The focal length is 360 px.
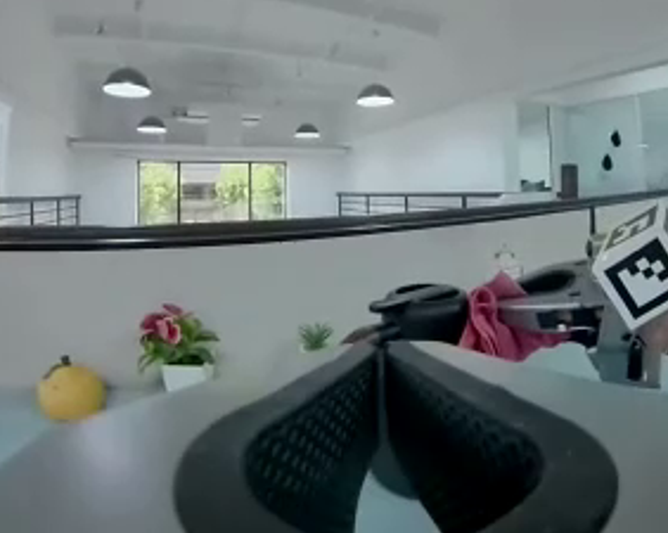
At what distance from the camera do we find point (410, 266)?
2.565 feet

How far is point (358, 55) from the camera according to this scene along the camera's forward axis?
526.2 cm

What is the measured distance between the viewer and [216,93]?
227.27 inches

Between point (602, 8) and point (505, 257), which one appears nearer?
point (505, 257)

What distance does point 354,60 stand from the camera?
5.27 m

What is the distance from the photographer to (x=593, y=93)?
12.864 ft

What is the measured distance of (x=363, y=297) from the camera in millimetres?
748

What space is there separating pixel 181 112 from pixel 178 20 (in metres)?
1.84

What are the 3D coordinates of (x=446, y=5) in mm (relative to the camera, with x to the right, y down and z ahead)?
(1534, -3539, 3879)

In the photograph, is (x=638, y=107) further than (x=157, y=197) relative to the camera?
No

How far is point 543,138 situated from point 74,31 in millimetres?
7140

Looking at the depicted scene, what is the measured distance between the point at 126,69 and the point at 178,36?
69.97 inches

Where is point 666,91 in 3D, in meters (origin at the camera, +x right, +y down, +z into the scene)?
(4.439, -2.049, 3.168)

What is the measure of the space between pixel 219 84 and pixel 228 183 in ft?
5.89

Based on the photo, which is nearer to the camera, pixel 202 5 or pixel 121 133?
pixel 202 5

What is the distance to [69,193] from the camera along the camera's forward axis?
5.39 meters

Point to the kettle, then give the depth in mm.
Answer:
[415,311], 345 mm

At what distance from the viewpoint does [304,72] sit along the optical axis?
5486 millimetres
